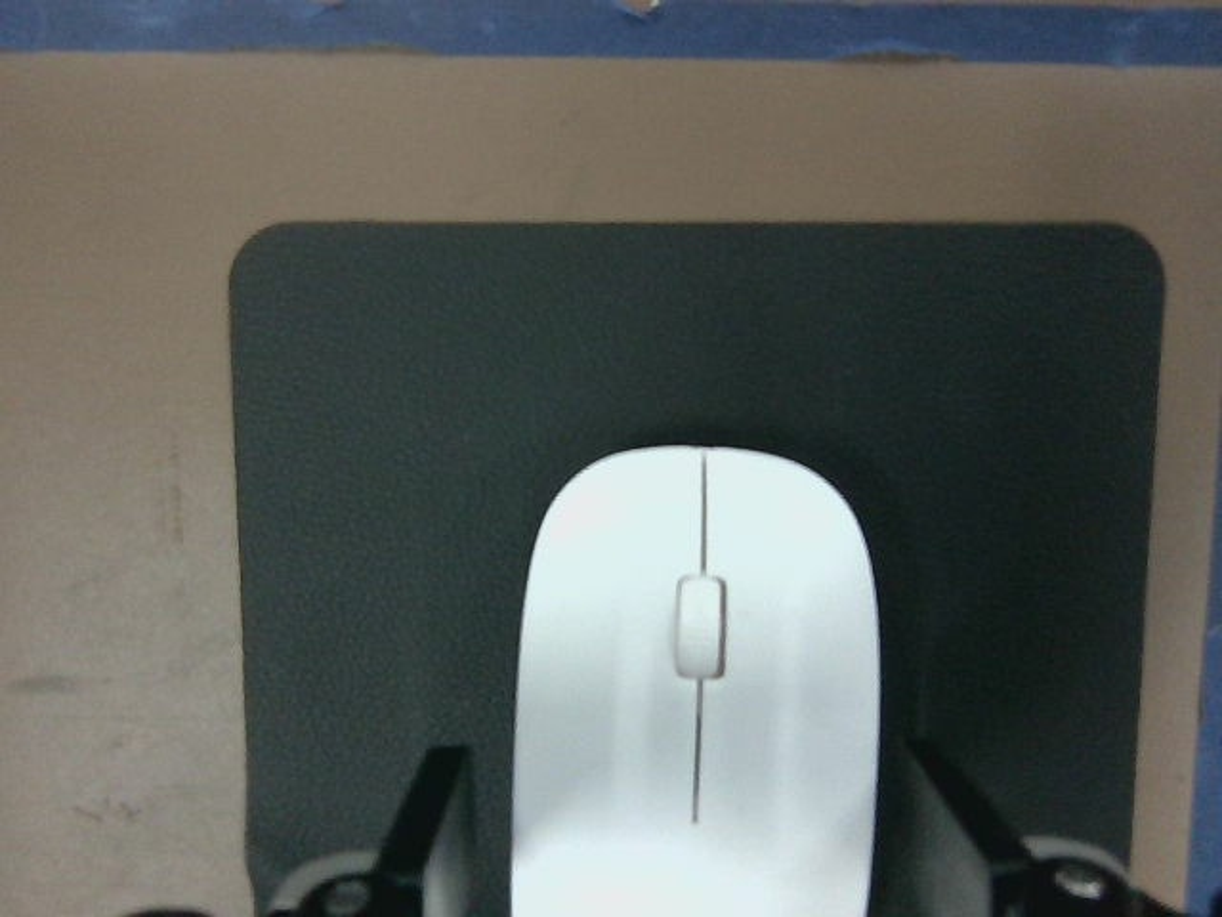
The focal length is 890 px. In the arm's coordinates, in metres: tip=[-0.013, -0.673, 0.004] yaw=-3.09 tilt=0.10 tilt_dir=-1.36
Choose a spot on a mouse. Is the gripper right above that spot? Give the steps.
Mouse: pixel (697, 717)
Going straight down, the gripper lands at: (680, 778)
Gap right in the image ~ 0.002 m
Gap up in the image ~ 0.017 m
Image right, in the arm's axes = (cos(yaw), sin(yaw)) = (cos(-3.09), sin(-3.09)) = (-0.999, -0.052)
Image up, in the arm's axes = (-sin(yaw), cos(yaw)) = (0.052, -0.999)
Move = gap right * image right + gap up * image up = 0.002 * (-0.999, -0.052) + 0.017 * (0.052, -0.999) = (-0.001, -0.017) m
New position = tip + move = (-0.013, -0.673) + (-0.001, -0.017) = (-0.014, -0.690) m
Distance to move = sqrt((-0.001)**2 + (-0.017)**2) = 0.017 m
Lined up (within 0.02 m)? 0.017 < 0.02, so yes
